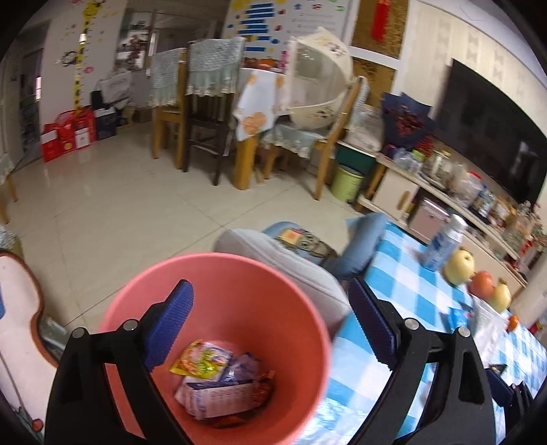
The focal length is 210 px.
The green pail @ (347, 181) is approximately 206 mm in width.
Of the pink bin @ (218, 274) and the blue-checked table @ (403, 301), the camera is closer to the pink bin.
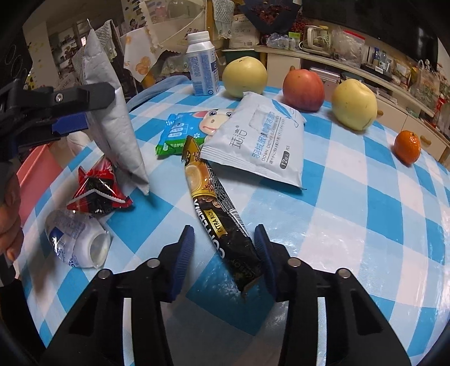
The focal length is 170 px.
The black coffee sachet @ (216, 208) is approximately 28 mm in width.
